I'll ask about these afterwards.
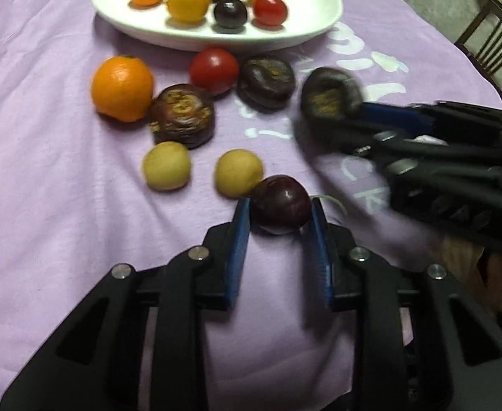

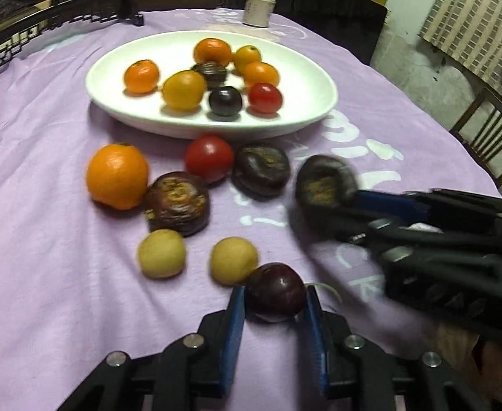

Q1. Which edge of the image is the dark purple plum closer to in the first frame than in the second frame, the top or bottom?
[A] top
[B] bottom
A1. A

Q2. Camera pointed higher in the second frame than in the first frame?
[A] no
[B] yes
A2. B

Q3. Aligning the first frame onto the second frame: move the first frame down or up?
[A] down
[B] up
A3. A

